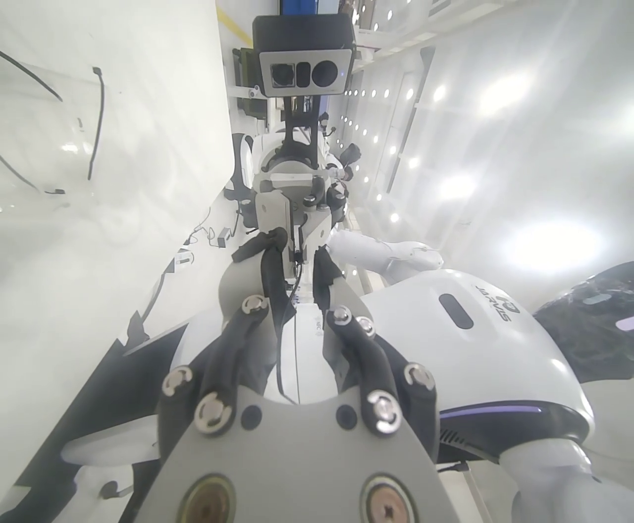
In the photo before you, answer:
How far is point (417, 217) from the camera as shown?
4682 mm

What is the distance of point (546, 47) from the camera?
280.4 centimetres

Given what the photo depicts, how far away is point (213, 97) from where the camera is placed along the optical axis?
521 millimetres

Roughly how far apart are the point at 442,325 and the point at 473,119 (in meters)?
4.81

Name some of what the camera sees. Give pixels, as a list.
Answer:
- thin black plastic zip tie (278, 346)

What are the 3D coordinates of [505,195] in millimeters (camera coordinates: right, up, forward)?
(2919, 930, 3204)

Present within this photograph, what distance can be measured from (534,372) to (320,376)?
286 mm

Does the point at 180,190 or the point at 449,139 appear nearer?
the point at 180,190

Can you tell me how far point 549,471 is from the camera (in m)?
0.26

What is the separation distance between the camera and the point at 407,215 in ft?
16.25

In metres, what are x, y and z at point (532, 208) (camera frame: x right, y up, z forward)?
(3.027, 0.680, 2.932)

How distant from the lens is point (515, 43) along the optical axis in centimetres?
309.9

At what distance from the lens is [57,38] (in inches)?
7.49

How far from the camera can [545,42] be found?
2812 mm

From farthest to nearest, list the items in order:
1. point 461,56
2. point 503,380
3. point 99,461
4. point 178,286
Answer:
point 461,56 > point 178,286 > point 99,461 > point 503,380

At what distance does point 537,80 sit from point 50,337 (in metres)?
4.87

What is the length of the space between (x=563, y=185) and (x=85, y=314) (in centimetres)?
425.1

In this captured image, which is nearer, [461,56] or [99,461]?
[99,461]
